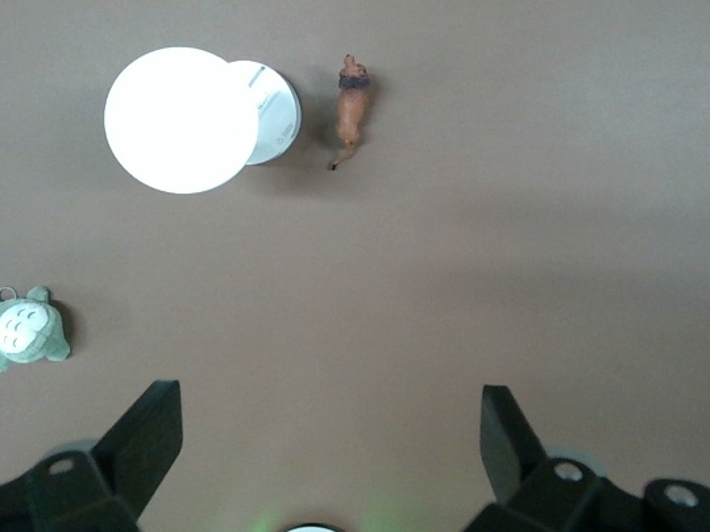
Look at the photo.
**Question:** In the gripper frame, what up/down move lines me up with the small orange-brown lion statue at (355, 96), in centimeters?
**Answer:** Up by 16.2 cm

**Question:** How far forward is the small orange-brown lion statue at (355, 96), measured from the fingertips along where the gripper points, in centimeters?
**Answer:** Approx. 40.2 cm

